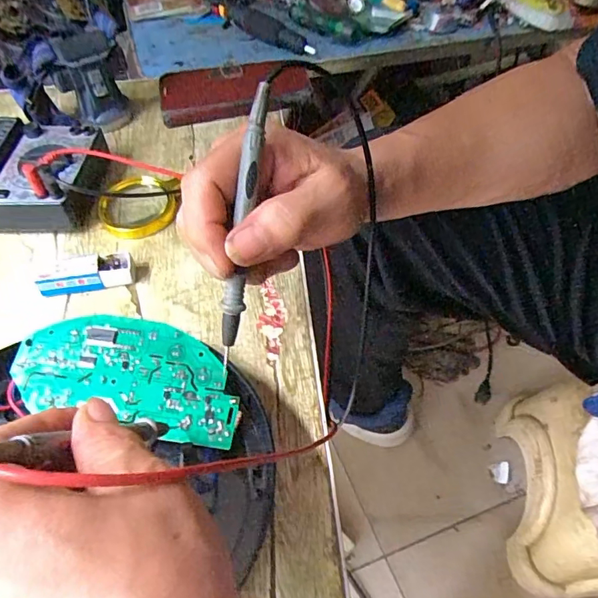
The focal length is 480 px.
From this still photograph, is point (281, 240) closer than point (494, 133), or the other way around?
point (281, 240)

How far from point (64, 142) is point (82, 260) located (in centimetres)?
13.9

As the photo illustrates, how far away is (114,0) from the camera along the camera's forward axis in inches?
32.83

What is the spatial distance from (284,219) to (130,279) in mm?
206

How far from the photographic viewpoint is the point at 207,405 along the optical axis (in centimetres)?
29.0

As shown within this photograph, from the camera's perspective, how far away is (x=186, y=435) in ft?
0.92

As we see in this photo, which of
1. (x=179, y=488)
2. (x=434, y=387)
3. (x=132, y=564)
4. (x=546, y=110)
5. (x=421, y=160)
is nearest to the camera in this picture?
(x=132, y=564)

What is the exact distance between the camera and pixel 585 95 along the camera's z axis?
0.36 metres

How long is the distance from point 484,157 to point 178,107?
0.33 meters

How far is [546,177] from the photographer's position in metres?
0.37

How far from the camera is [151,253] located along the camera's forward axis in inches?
16.25

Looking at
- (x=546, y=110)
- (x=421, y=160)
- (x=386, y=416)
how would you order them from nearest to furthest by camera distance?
(x=421, y=160) → (x=546, y=110) → (x=386, y=416)

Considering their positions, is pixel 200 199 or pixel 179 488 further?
pixel 200 199

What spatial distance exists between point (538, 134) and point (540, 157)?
0.02 m

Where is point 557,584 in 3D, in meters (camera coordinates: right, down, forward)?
(0.345, 0.382, 0.632)

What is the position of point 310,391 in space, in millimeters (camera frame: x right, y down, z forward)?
(7, 65, 331)

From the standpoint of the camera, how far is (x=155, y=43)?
669 mm

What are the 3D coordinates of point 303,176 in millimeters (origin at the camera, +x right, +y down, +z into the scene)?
(2, -63, 252)

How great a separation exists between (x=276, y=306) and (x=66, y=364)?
0.507 feet

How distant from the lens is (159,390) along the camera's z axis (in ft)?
0.97

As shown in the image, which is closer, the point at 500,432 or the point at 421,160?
the point at 421,160

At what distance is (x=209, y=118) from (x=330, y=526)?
17.10 inches

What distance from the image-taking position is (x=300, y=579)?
26.5 cm
